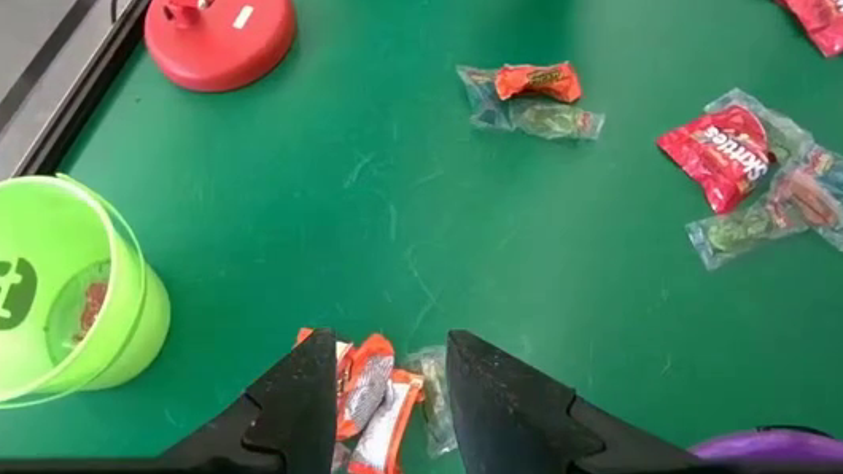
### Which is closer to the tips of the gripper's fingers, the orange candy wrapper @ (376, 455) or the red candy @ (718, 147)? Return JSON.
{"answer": "orange candy wrapper"}

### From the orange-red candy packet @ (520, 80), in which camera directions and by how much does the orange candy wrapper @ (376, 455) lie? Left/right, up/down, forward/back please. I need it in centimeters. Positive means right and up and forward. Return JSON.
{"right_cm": -12.7, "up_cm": -28.8, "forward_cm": -7.7}

